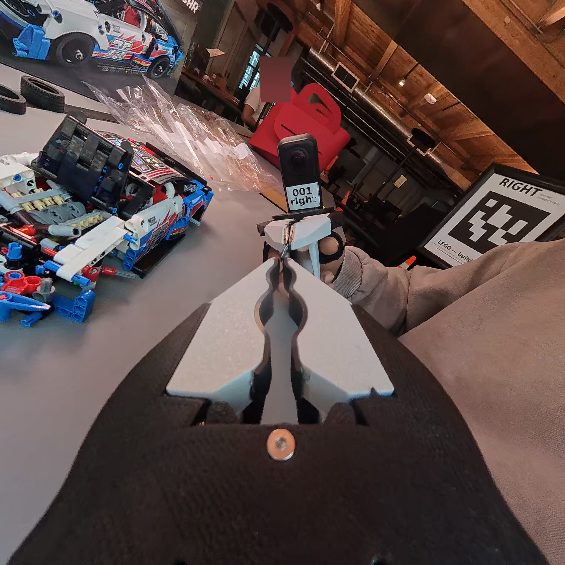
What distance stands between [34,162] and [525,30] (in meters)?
4.64

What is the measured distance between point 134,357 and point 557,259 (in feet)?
1.40

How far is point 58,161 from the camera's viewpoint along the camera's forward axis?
6.59 inches

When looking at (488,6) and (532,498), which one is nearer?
(532,498)

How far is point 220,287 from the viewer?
269mm

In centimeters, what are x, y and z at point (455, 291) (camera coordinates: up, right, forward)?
(-1.3, 24.4, 33.4)

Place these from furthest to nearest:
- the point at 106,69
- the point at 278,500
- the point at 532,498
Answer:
1. the point at 106,69
2. the point at 532,498
3. the point at 278,500

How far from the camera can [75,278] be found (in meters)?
0.14

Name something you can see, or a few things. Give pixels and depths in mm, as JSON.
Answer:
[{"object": "grey table", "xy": [76, 382], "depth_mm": 134}]

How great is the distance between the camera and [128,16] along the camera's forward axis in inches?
16.28

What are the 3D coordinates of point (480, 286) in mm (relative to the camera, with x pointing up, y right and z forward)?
(-5, 254, 305)

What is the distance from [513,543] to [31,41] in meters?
0.66

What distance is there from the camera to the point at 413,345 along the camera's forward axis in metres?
0.31

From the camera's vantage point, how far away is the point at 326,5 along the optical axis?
16.042 ft

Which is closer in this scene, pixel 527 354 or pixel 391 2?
pixel 527 354

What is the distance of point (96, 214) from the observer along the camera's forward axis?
18.7cm

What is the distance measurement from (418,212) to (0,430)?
164.9 centimetres

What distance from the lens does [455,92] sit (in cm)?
294.9
